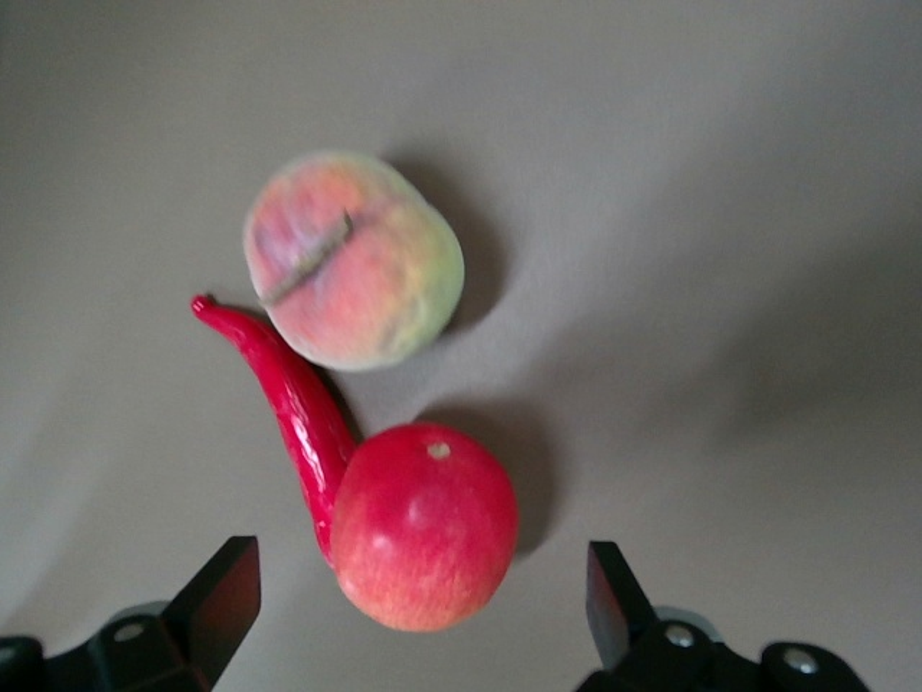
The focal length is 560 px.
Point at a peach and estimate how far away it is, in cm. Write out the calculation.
Pixel: (356, 265)
Opposite edges: (271, 181), (425, 344)
Apparent span = √((425 − 271)² + (344 − 181)²) = 224 px
True span ≈ 8.0 cm
Distance = focal length × true span ÷ apparent span = 560 × 8.0 ÷ 224 = 20.0 cm
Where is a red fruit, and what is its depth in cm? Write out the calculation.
Pixel: (424, 534)
Opposite edges: (412, 630), (437, 424)
Apparent span = √((437 − 412)² + (630 − 424)²) = 208 px
True span ≈ 7.5 cm
Distance = focal length × true span ÷ apparent span = 560 × 7.5 ÷ 208 = 20.2 cm
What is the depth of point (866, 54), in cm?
18.7
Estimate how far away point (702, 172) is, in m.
0.208
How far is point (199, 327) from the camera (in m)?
0.292
